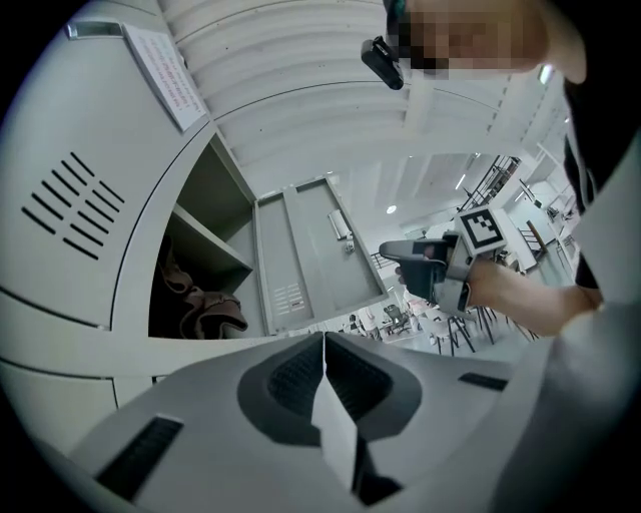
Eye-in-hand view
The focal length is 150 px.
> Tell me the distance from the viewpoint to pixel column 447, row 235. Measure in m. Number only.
0.185
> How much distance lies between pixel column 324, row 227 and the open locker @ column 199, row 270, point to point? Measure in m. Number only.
0.347
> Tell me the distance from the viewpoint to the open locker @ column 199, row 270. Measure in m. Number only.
0.332
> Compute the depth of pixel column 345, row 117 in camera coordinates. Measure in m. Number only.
1.139
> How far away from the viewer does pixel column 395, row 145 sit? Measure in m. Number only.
1.287
